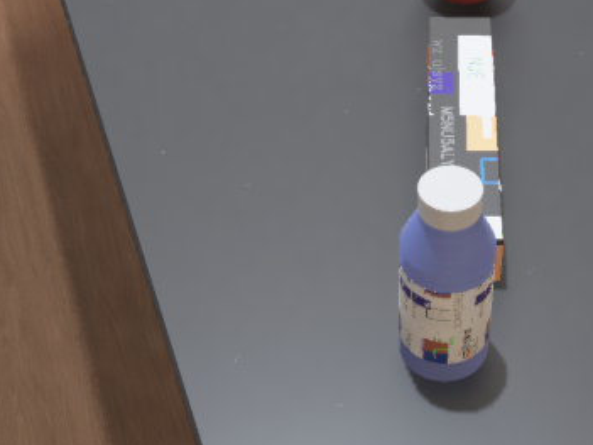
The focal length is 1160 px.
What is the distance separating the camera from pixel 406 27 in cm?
80.9

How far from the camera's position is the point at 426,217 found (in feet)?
1.741

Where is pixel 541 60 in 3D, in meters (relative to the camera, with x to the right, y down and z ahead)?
(0.167, -0.110, 0.776)

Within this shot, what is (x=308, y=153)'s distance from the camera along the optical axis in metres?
0.725

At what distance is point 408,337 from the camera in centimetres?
58.9

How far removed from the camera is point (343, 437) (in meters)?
0.579

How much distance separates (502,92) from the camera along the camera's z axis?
75.5 cm

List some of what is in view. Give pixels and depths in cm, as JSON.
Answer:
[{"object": "bottle", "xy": [446, 276], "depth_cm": 54.0}]

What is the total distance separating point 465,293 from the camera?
0.549 m

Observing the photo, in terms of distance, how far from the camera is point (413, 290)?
1.832 ft

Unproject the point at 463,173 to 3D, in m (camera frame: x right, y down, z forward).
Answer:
(0.078, -0.023, 0.537)
